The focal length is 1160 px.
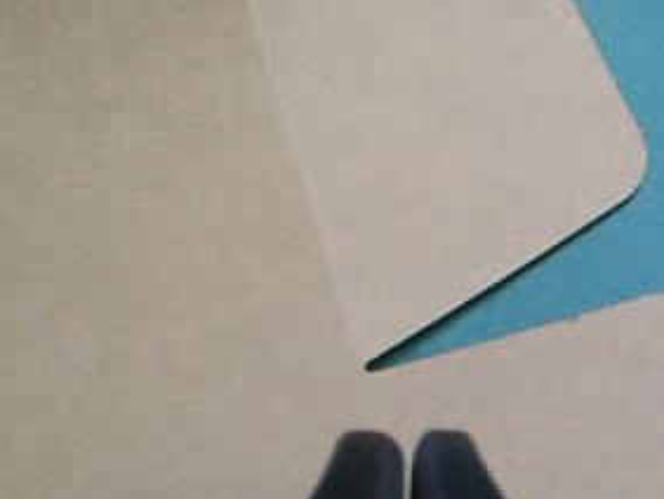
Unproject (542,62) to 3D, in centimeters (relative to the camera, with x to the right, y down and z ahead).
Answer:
(6.5, -5.7, 35.2)

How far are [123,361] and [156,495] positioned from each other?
0.038 m

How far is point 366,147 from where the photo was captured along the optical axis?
13.39 inches

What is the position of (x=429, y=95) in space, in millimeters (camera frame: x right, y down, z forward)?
(29, -47, 348)

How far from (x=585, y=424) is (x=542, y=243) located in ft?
0.175

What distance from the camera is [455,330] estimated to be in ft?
1.017

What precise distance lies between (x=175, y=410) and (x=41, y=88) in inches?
4.54

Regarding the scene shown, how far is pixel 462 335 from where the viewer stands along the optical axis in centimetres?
30.9

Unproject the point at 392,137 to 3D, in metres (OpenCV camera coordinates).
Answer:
(0.018, -0.033, 0.341)

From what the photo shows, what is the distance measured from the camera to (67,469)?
0.297 metres

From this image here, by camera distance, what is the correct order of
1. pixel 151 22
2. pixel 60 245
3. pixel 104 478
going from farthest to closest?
pixel 151 22 → pixel 60 245 → pixel 104 478

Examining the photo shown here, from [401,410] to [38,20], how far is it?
17.3 centimetres

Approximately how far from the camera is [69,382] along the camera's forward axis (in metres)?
0.308

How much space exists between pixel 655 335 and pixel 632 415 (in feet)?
0.078

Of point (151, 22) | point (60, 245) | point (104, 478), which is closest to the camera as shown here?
point (104, 478)

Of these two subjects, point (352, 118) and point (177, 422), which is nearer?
point (177, 422)

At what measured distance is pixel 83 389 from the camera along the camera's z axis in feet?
1.009

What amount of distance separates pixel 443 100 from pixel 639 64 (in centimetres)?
6.1

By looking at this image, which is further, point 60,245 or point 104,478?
point 60,245

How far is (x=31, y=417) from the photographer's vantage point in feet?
0.999

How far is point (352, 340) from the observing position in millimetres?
310

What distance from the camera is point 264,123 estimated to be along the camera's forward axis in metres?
0.346

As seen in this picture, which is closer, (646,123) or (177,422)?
(177,422)
